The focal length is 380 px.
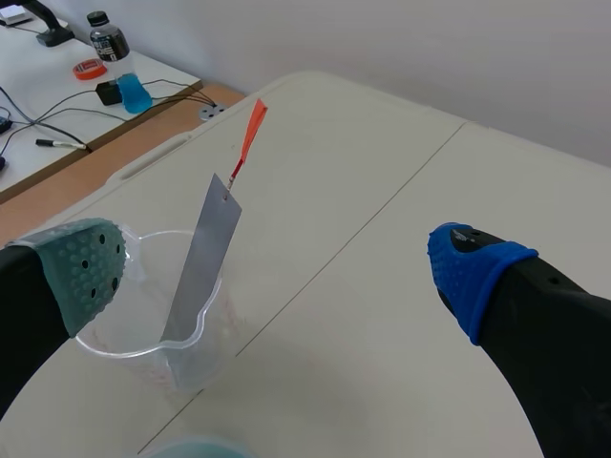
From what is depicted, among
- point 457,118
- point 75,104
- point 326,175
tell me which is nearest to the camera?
point 326,175

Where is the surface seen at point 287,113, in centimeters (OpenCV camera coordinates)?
(-3.0, -15.2, 49.9)

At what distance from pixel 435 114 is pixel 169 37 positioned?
0.901 meters

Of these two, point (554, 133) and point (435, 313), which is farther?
point (554, 133)

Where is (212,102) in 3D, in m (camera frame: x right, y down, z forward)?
(-0.257, -0.326, 0.975)

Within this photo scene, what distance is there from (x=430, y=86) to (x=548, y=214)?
345mm

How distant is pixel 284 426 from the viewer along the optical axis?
25.2 cm

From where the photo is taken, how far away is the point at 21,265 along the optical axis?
0.252ft

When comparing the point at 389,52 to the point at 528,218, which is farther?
the point at 389,52

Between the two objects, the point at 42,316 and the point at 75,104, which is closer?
the point at 42,316

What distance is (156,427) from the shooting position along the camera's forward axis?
0.846ft

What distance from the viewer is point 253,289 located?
32.6cm

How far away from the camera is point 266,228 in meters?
0.369

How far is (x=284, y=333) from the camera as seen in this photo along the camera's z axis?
297 millimetres

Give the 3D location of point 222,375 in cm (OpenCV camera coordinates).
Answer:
(-6.6, 11.1, 27.9)

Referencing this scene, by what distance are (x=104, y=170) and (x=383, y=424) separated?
80.7 cm

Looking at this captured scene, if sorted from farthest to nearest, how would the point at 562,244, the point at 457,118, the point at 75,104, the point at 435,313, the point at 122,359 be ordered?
the point at 75,104, the point at 457,118, the point at 562,244, the point at 435,313, the point at 122,359

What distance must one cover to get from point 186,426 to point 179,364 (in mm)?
57

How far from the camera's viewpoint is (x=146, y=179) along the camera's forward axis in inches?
16.93

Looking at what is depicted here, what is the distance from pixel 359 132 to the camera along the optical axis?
0.457 metres

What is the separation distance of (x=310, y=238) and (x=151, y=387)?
0.181 metres

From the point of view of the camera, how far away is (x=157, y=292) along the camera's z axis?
0.293 m
